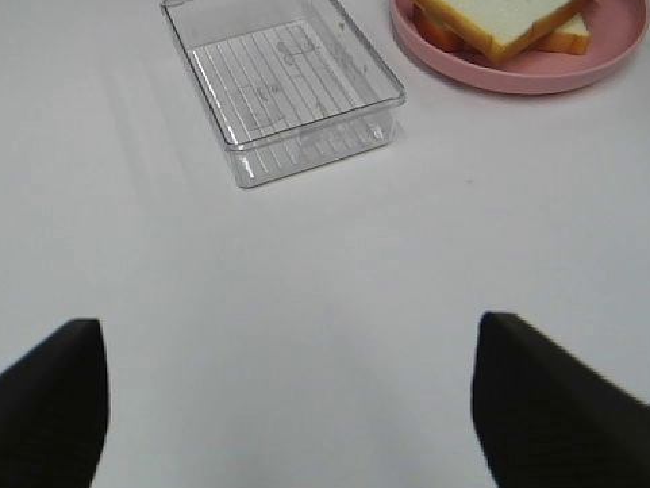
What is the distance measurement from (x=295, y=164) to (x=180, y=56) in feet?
0.568

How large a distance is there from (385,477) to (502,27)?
0.336m

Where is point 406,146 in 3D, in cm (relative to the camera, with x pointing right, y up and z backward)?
(6.0, 7.3, -49.7)

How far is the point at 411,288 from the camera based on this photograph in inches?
16.62

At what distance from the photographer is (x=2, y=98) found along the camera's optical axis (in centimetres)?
52.9

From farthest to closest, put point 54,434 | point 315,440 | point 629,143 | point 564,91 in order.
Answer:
point 564,91 → point 629,143 → point 315,440 → point 54,434

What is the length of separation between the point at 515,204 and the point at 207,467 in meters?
0.261

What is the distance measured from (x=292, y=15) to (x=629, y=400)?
546 mm

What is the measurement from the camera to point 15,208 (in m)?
0.459

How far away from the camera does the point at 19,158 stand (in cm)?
48.8

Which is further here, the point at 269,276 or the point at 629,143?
the point at 629,143

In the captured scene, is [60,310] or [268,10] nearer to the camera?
[60,310]

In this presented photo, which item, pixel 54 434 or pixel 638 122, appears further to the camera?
pixel 638 122

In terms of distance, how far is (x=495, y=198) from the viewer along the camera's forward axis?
466 mm

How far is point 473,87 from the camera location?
535 millimetres

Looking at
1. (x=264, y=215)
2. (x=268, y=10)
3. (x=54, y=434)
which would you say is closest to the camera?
(x=54, y=434)

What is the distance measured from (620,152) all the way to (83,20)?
46.7 centimetres

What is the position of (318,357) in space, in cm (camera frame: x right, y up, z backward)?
(-0.4, -6.5, -39.4)

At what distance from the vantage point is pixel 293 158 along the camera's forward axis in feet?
1.533

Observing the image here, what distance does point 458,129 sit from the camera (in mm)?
507

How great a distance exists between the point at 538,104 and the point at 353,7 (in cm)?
19.4

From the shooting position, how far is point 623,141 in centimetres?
49.9

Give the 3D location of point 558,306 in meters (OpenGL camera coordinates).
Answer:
(0.140, -0.036, -0.415)
